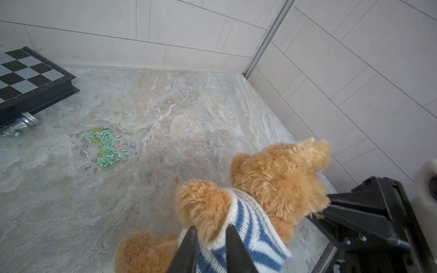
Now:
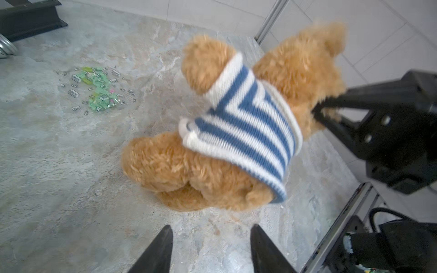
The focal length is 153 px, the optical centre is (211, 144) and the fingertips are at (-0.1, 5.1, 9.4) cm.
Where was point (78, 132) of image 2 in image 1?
[88, 189]
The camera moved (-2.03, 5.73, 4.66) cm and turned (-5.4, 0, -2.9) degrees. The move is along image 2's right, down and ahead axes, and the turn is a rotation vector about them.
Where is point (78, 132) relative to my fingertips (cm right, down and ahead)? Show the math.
In image 1: (88, 189)
Lens distortion: small, but non-square pixels can throw off triangulation
Estimated depth ≈ 24.3 cm
Right of the camera = (x - centre x) · depth / focal length = (78 - 211) · 24.3 / 153 = -21.1 cm
Down from the camera = (y - centre y) · depth / focal length = (132 - 144) · 24.3 / 153 = -1.9 cm
From the fingertips = (right, down, depth) - fingertips = (-21.1, -1.9, 24.3) - (-0.1, 5.1, 9.4) = (-21.0, -7.0, 14.9) cm
Is that point where the fingertips would close? no
